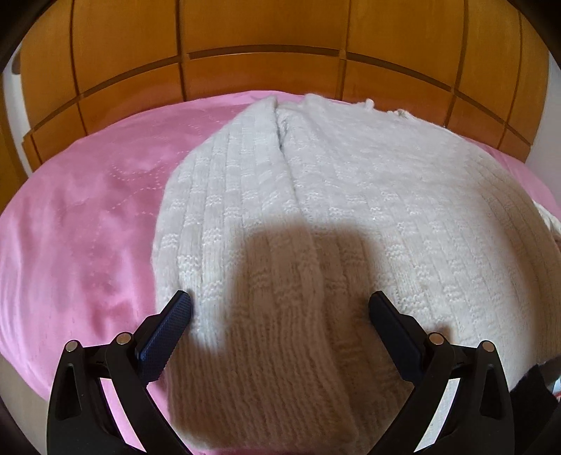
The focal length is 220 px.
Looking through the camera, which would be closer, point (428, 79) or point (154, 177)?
point (154, 177)

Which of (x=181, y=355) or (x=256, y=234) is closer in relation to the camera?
(x=181, y=355)

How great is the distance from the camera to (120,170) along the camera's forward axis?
0.214m

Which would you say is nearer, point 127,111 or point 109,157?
point 109,157

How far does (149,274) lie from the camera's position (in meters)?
0.118

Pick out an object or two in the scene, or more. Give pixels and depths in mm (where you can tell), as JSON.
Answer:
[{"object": "white knitted sweater", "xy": [351, 210], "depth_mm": 150}, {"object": "orange wooden panelled headboard", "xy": [281, 46]}, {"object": "pink blanket", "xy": [81, 228]}]

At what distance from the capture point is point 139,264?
12.3 cm

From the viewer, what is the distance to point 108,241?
13.8 centimetres

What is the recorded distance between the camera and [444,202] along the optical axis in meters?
0.157

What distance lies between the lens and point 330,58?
0.362 meters

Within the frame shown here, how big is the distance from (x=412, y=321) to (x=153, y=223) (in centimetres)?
18.2

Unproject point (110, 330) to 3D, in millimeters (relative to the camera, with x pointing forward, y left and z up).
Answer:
(90, 104, -59)

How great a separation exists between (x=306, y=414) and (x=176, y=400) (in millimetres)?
60

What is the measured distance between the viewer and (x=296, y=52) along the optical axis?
0.352 meters

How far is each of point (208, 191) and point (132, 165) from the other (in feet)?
0.513

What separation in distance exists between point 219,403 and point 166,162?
246 mm

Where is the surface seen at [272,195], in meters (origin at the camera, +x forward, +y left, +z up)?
(0.158, 0.007, 0.027)

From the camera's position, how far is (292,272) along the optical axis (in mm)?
108
